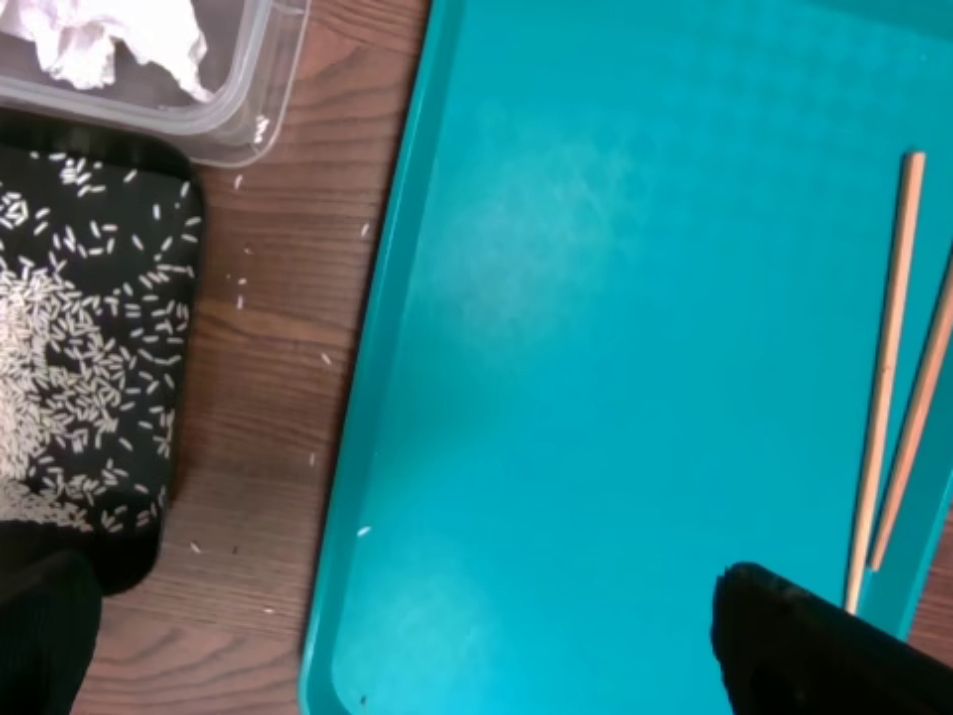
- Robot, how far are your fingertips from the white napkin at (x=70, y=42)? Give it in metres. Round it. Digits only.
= 0.25
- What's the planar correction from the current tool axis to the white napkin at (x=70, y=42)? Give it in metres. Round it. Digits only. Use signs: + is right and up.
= (-0.13, 0.07)
